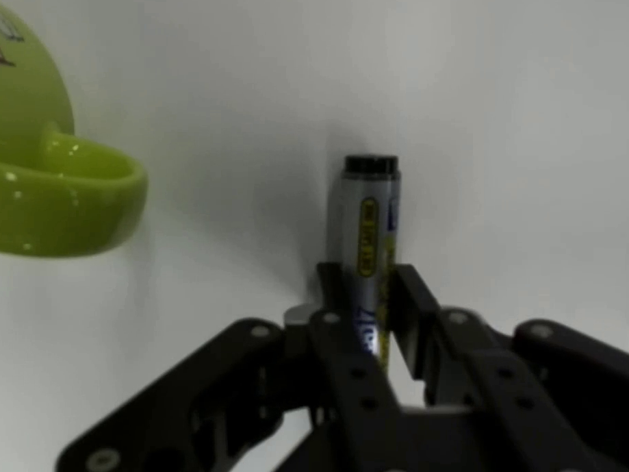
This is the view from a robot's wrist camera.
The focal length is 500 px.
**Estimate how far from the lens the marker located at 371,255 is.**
Close to 158 millimeters.

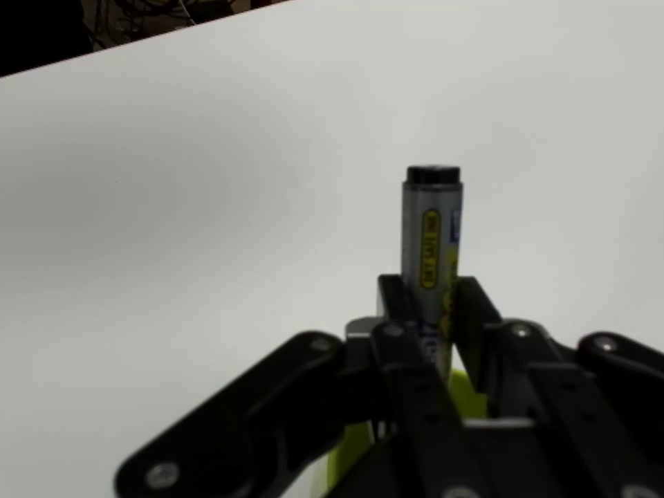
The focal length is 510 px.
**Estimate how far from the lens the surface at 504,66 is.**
Close to 441 millimeters.

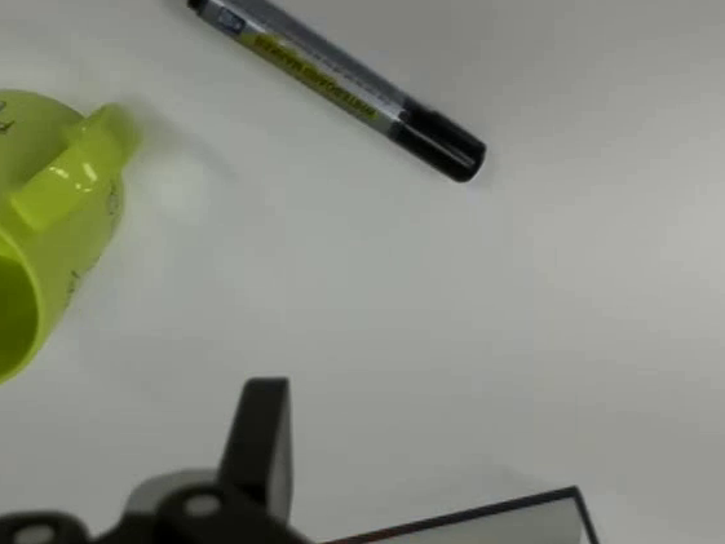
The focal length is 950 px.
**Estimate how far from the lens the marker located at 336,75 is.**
Close to 360 millimeters.

